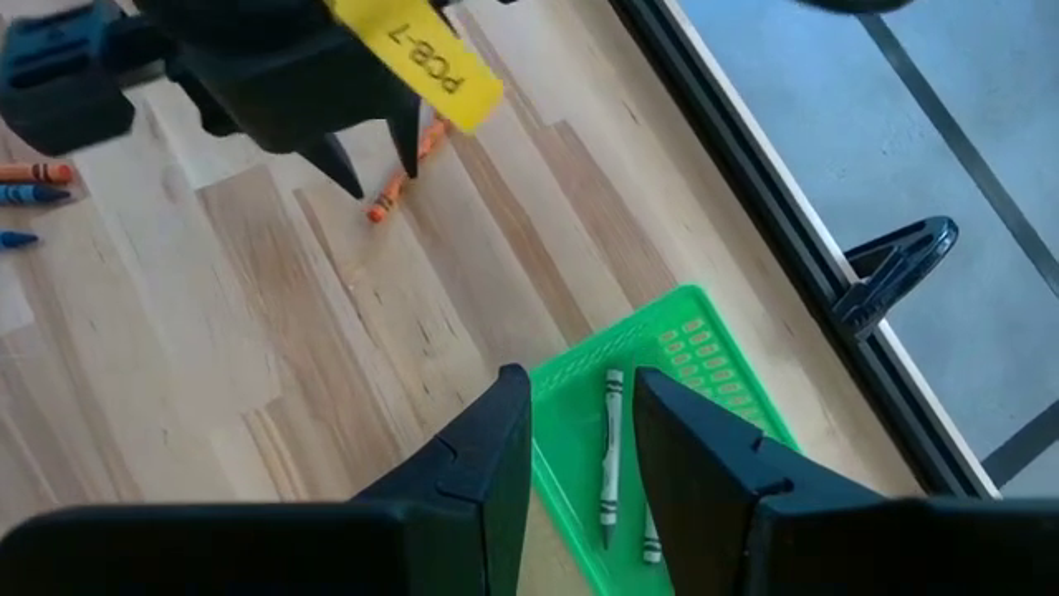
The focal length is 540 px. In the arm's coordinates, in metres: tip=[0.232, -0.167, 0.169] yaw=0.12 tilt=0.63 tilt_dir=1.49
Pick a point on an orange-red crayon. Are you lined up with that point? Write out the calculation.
Orange-red crayon: at (17, 173)
Going straight down, the gripper lands at: (509, 421)
Gap right in the image ≈ -0.247 m
Gap up in the image ≈ 0.115 m
Image right, in the arm's axes = (cos(yaw), sin(yaw)) = (cos(0.12), sin(0.12)) = (0.993, 0.120)
Image up, in the arm's axes = (-sin(yaw), cos(yaw)) = (-0.120, 0.993)
Move = gap right · image right + gap up · image up = -0.247 · (0.993, 0.120) + 0.115 · (-0.120, 0.993) = (-0.259, 0.085) m
New position = tip + move = (0.232, -0.167) + (-0.259, 0.085) = (-0.027, -0.082) m
Distance to move = √((-0.259)² + 0.085²) = 0.273 m
Lined up (within 0.02 m)? 0.273 ≥ 0.02, so no
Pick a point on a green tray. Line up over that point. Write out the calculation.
Green tray: at (674, 338)
Going straight down, the gripper lands at: (509, 421)
Gap right in the image ≈ 0.086 m
Gap up in the image ≈ 0.043 m
Image right, in the arm's axes = (cos(yaw), sin(yaw)) = (cos(0.12), sin(0.12)) = (0.993, 0.120)
Image up, in the arm's axes = (-sin(yaw), cos(yaw)) = (-0.120, 0.993)
Move = gap right · image right + gap up · image up = 0.086 · (0.993, 0.120) + 0.043 · (-0.120, 0.993) = (0.080, 0.053) m
New position = tip + move = (0.232, -0.167) + (0.080, 0.053) = (0.312, -0.114) m
Distance to move = √(0.080² + 0.053²) = 0.096 m
Lined up to begin with (within 0.02 m)? 0.096 ≥ 0.02, so no
